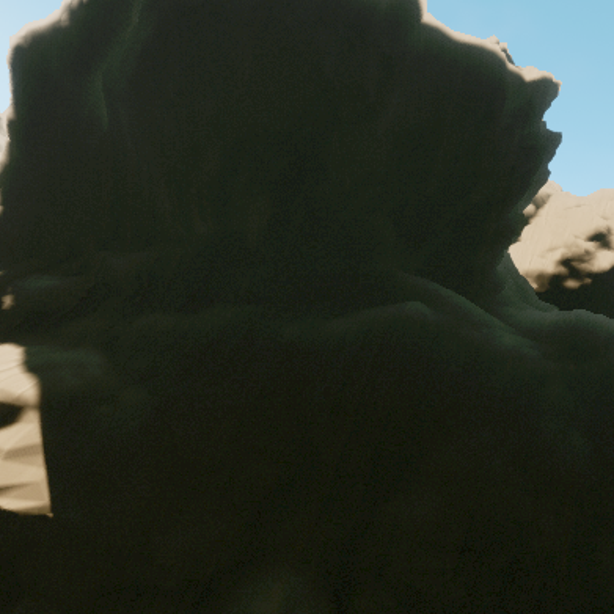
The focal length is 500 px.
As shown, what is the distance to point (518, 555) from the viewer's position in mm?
18364

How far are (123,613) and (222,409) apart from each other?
28.5ft

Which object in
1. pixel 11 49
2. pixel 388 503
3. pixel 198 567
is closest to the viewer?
pixel 198 567

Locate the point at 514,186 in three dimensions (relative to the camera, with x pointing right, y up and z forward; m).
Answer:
(14.66, 8.53, 33.71)

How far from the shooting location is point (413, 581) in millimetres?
19186

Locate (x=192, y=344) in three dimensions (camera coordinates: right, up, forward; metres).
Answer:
(-5.85, -1.92, 27.22)

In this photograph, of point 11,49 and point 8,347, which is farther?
point 11,49

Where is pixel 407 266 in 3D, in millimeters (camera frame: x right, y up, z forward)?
(6884, 2788, 33216)

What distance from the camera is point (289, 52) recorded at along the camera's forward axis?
2689 centimetres

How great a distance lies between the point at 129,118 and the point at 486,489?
1034 inches

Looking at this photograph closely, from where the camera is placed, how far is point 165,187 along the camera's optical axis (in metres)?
31.0

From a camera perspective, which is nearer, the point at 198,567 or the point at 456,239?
the point at 198,567

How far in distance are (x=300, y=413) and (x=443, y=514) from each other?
8554 millimetres

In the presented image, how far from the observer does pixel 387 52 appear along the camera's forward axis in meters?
30.6

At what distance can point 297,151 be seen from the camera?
2827 centimetres

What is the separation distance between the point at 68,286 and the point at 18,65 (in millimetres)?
13525

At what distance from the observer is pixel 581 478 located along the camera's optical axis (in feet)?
63.8

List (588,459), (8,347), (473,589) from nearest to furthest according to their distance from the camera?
1. (473,589)
2. (588,459)
3. (8,347)

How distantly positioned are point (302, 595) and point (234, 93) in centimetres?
2428

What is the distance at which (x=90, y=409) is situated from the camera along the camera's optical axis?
23.3 m

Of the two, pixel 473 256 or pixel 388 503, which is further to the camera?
pixel 473 256

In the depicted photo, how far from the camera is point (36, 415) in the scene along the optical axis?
2244 cm

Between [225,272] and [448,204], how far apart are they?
15.4 m
